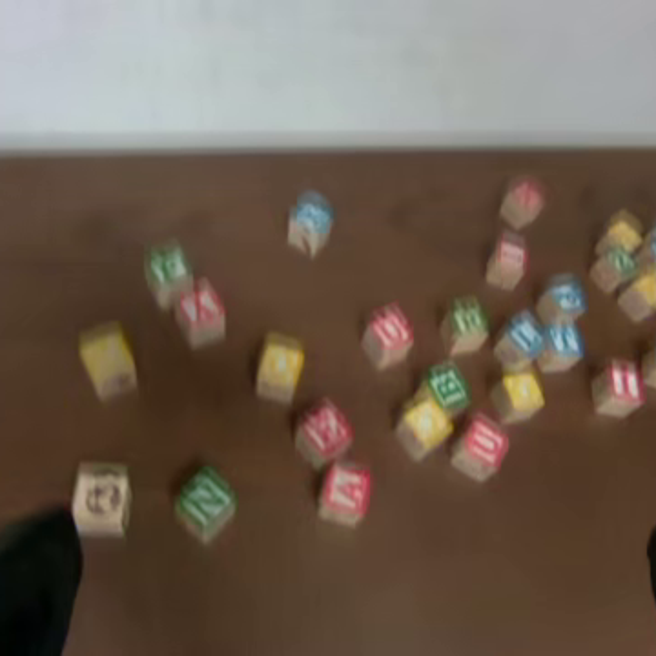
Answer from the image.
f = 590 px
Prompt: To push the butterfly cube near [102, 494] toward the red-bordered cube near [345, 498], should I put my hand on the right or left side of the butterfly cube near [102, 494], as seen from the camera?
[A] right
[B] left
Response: [B]

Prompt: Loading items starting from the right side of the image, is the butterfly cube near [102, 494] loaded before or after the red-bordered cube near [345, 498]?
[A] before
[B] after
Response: [B]

